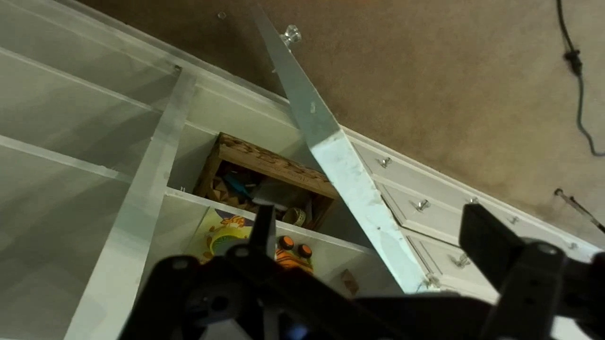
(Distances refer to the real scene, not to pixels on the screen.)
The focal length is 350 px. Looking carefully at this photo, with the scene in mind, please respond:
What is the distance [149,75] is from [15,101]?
0.348 m

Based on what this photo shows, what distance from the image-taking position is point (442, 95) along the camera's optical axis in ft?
4.093

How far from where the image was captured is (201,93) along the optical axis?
97.3 centimetres

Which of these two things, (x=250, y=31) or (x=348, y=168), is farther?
(x=250, y=31)

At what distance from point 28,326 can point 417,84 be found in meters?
1.209

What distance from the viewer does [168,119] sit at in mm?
670

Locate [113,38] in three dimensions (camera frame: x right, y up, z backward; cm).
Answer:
(-50.2, 35.0, -90.9)

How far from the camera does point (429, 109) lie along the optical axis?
127.1 centimetres

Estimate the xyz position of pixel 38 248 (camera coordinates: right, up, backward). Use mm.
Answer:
(-411, -118, -535)

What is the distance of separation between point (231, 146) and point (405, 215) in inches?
17.16

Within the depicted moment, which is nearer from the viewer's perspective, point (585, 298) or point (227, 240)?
point (585, 298)

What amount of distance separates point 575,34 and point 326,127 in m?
1.419

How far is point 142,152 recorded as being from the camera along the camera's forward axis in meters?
0.764

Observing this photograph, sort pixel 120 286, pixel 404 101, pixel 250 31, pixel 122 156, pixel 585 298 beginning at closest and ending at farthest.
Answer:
pixel 585 298
pixel 120 286
pixel 122 156
pixel 250 31
pixel 404 101

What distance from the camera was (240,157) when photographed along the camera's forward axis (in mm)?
712

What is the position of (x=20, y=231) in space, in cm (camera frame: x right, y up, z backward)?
(-42.3, -8.8, -51.6)

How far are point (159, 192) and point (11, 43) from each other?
0.762 metres

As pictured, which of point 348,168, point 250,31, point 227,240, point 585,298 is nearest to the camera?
point 585,298

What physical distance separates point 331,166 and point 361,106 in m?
1.018

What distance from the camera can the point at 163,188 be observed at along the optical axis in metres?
0.487

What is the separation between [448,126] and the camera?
1.319 metres

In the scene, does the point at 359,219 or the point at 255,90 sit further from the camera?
the point at 255,90

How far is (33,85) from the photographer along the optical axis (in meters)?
0.662
